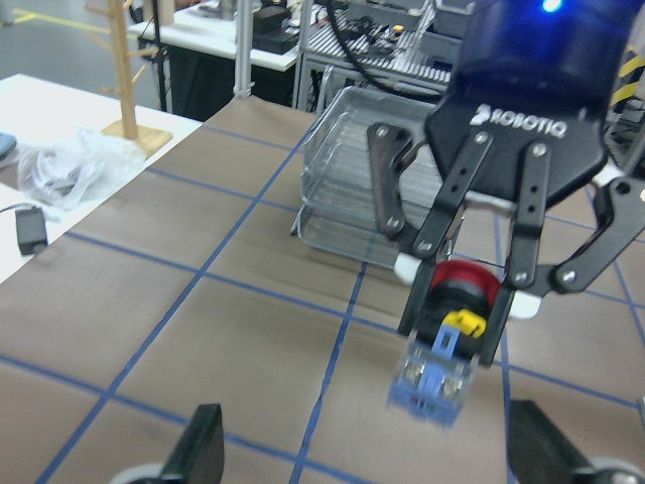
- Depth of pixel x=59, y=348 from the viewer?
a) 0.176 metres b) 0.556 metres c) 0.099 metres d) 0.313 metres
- b
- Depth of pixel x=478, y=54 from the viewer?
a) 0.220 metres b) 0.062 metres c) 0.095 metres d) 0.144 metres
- a
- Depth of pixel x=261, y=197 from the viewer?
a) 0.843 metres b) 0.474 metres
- a
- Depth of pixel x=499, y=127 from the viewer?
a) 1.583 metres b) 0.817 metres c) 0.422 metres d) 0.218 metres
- d
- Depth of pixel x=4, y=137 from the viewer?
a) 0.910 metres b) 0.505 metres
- a
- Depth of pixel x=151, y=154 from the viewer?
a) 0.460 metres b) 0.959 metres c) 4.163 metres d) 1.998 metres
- b
